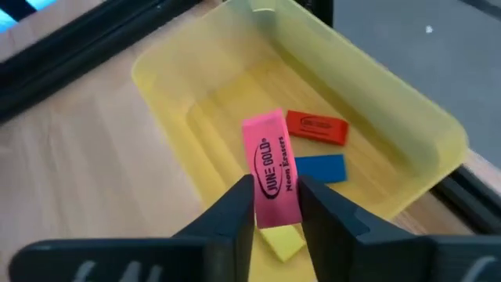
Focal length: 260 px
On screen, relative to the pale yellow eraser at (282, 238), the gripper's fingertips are higher.
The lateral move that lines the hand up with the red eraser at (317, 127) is 38 mm to the right.
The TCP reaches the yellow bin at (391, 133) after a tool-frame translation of 81 mm to the right, 1 mm up and 65 mm forward.
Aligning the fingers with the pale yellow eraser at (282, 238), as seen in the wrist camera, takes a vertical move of 72 mm down.
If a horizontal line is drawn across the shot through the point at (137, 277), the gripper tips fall above it.
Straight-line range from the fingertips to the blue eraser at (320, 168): 87 mm.
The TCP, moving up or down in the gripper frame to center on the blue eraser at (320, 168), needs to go 29 mm down.
